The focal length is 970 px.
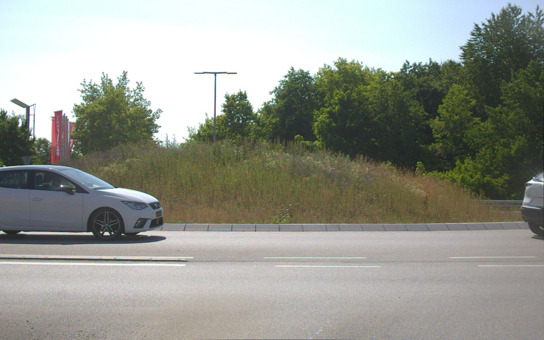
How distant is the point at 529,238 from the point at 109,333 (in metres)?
13.4

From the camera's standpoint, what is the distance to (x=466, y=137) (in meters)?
70.1

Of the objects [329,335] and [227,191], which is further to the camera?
[227,191]

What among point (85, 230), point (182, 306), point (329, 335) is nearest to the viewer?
point (329, 335)

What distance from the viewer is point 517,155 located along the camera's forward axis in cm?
5564

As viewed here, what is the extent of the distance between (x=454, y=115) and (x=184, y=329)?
62.9 m

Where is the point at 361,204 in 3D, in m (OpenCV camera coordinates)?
(2.53, 1.06, 27.00)

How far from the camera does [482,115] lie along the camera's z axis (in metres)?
73.5

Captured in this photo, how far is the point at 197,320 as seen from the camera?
8874 millimetres

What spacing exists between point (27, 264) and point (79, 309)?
180 inches

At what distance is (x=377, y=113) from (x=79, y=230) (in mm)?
58641

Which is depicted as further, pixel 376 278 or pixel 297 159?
pixel 297 159

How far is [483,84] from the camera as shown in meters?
77.8

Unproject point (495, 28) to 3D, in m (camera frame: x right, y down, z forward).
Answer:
(17.87, -10.87, 76.95)

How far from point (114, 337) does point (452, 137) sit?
218 feet

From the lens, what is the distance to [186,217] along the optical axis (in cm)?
2597

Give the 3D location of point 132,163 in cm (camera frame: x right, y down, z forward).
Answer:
(-469, -12, 3294)

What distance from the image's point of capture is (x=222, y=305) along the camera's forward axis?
9.84 meters

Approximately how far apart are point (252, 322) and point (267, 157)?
75.8 ft

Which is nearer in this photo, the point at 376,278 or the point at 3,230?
the point at 376,278

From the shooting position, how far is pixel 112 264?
13.7m

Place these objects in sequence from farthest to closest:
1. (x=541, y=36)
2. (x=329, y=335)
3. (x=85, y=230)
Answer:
(x=541, y=36) > (x=85, y=230) > (x=329, y=335)

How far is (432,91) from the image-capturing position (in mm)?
76024
